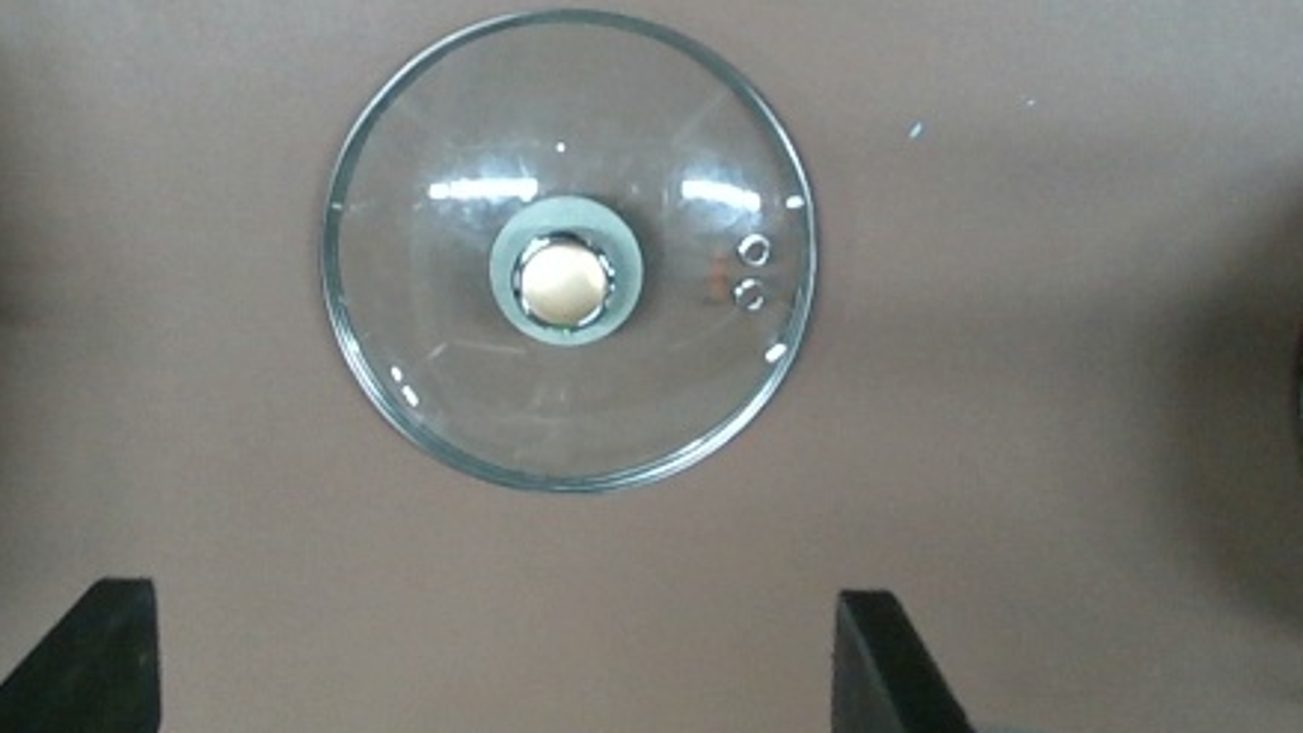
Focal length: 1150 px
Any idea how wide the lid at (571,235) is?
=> About 24.0 centimeters
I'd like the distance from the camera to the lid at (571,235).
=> About 51.0 centimeters
